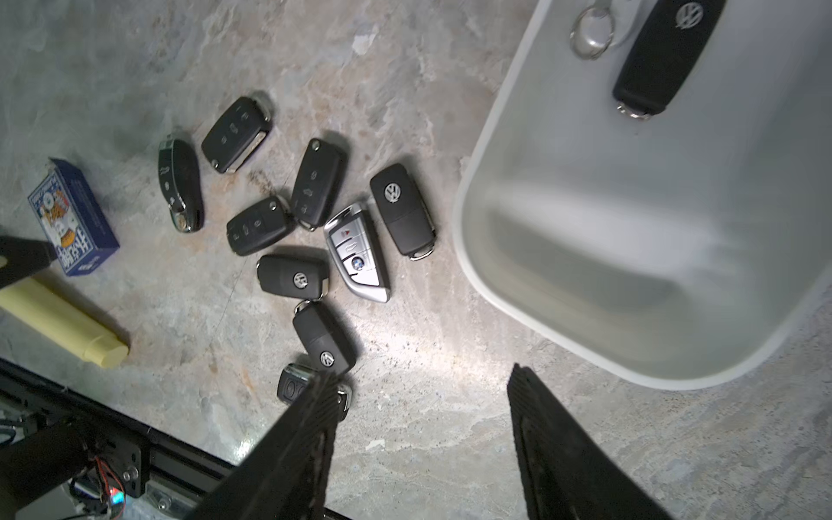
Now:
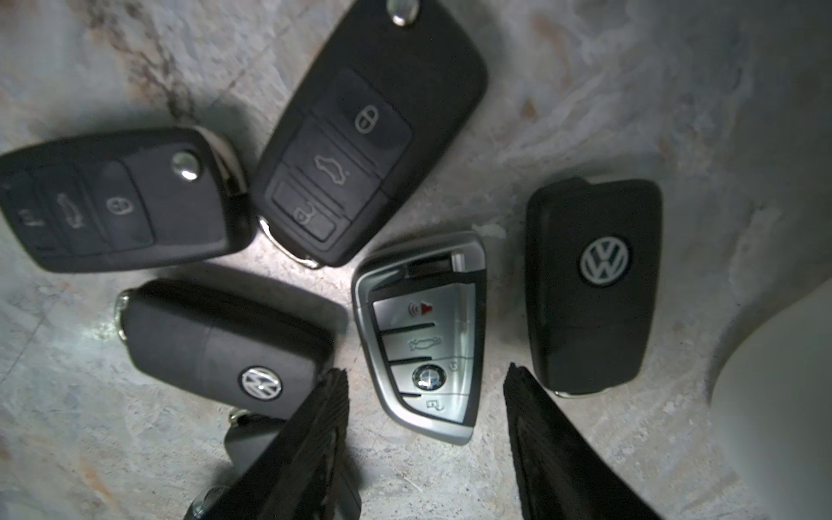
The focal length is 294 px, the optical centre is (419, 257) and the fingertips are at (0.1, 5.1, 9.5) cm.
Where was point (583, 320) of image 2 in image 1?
[393, 217]
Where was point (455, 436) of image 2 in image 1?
[379, 296]
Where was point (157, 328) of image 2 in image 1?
[266, 267]
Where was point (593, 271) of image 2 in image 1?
[390, 197]
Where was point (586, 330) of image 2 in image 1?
[396, 221]
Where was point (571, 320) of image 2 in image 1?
[390, 218]
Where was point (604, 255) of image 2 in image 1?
[391, 190]
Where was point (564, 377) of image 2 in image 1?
[402, 245]
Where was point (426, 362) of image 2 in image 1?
[354, 256]
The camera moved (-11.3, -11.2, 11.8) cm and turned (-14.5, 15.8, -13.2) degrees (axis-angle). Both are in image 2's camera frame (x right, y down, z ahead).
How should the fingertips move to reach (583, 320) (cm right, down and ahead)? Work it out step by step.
Same point in image 1: (393, 217)
Lens distortion: small
Corrected for the turn = (393, 217) rotated by (14.5, -15.8, 13.2) degrees = (323, 116)
Parallax in x = 323 - 583 = -260 px
Pixels from centre = 323 - 419 = -96 px
Depth = (focal length * move right - pixels from centre * move ahead) / parallax = (294 * (-11.3) - (-96) * 11.8) / (-260) = (-3322.2 - (-1132.8)) / (-260) = -2189.4 / (-260) = 8.4 cm
Right of the camera = (x - centre x) * depth / focal length = (583 - 419) * 8.4 / 294 = 4.7 cm
Down from the camera = (y - centre y) * depth / focal length = (320 - 257) * 8.4 / 294 = 1.8 cm
From the fingertips = (right, down, depth) - fingertips = (4.7, 1.8, 8.4) - (0.1, 5.1, 9.5) = (4.6, -3.3, -1.1) cm
Would the fingertips close on that exact spot? no
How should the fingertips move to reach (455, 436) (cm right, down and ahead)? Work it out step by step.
Same point in image 1: (379, 296)
Lens distortion: small
Corrected for the turn = (379, 296) rotated by (14.5, -15.8, 13.2) degrees = (291, 200)
Parallax in y = 200 - 436 = -236 px
Pixels from centre = 200 - 257 = -57 px
Depth = (focal length * move down - pixels from centre * move ahead) / parallax = (294 * (-11.2) - (-57) * 11.8) / (-236) = (-3292.8 - (-672.6)) / (-236) = -2620.2 / (-236) = 11.1 cm
Right of the camera: about 1.3 cm
Down from the camera: about 6.3 cm
From the fingertips = (right, down, depth) - fingertips = (1.3, 6.3, 11.1) - (0.1, 5.1, 9.5) = (1.2, 1.2, 1.6) cm
Would the fingertips close on that exact spot? no
